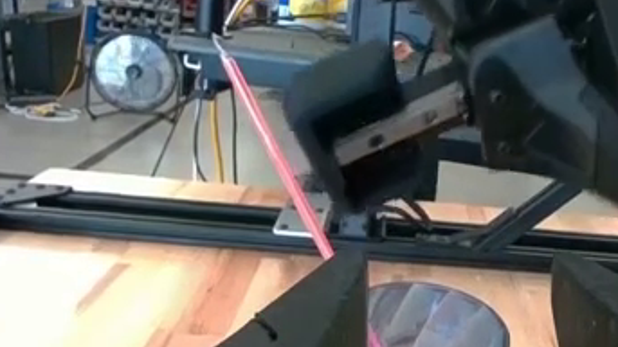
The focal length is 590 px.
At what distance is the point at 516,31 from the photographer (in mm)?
173

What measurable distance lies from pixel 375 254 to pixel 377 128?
0.421 metres

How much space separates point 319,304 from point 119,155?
3.463 m

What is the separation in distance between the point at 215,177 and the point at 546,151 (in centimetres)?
110.3

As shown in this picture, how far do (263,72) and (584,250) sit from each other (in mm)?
565

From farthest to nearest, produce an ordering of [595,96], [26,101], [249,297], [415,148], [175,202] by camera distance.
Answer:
[26,101] > [175,202] > [249,297] > [415,148] > [595,96]

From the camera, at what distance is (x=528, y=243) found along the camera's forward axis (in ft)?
2.043

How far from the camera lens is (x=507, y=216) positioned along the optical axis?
593 millimetres

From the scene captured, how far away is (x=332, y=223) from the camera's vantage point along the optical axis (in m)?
0.628

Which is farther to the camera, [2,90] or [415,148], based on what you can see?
[2,90]

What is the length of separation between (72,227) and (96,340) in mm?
198

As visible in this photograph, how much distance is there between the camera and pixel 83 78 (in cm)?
426.9

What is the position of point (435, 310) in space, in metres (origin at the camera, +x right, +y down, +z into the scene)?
(0.073, 0.079, 0.331)

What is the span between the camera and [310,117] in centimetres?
18.2

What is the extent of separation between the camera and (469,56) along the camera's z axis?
0.589ft

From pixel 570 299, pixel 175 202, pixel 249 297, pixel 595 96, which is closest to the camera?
pixel 570 299

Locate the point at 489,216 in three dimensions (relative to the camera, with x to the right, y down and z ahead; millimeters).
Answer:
(227, 55, 710)

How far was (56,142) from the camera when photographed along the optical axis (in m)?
3.545

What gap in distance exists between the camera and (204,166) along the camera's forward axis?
127.1cm

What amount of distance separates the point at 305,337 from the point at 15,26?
4.408 metres

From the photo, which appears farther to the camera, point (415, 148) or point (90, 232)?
point (90, 232)

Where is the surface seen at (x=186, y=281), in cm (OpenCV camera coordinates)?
(-10.8, 9.9, 55.9)

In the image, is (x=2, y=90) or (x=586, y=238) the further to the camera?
(x=2, y=90)
